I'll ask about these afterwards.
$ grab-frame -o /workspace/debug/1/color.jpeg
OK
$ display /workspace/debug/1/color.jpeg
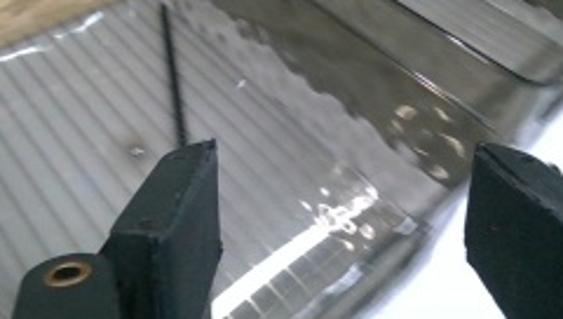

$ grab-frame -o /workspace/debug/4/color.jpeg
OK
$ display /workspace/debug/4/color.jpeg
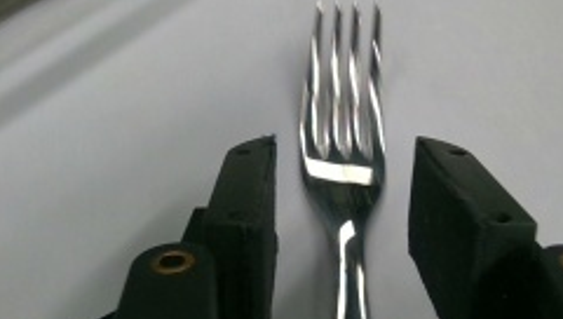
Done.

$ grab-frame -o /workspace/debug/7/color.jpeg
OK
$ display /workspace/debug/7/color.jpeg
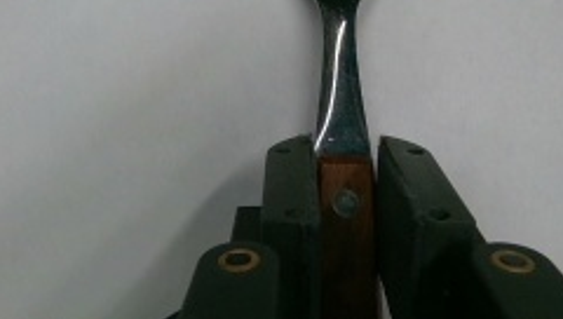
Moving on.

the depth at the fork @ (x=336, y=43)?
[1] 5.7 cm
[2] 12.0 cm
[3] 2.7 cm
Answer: 2
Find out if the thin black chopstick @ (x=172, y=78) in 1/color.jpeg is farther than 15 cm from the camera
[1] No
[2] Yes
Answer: 2
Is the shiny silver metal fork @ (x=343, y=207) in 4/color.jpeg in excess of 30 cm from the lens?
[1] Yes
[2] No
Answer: 2
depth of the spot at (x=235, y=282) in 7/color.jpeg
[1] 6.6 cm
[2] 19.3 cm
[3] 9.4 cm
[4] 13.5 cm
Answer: 1
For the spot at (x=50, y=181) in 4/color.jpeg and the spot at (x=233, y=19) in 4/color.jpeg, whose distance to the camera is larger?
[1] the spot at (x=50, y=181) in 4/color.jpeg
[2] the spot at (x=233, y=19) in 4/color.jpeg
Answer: 2
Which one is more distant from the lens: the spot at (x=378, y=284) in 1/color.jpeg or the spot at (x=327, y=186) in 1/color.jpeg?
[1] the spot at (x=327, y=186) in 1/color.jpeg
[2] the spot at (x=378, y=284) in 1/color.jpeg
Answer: 1
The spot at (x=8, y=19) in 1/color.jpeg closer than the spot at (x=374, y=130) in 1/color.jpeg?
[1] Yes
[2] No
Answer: 2
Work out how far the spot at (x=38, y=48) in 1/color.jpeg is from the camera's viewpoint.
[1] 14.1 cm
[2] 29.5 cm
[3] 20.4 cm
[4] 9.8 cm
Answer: 2
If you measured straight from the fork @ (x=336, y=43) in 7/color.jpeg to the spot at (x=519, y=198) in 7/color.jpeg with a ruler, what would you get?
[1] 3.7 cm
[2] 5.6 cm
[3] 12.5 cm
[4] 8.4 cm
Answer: 2
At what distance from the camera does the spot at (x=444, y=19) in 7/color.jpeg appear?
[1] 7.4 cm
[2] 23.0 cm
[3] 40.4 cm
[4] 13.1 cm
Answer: 4
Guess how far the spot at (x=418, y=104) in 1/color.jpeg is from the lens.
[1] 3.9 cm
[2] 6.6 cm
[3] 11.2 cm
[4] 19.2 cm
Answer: 4
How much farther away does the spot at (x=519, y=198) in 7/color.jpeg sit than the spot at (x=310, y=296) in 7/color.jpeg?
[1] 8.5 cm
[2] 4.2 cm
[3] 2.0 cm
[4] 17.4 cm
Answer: 2
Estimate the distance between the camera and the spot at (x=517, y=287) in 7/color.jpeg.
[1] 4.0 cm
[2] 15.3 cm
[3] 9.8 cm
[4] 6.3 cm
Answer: 4
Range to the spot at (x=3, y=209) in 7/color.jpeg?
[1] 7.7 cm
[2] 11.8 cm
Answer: 2
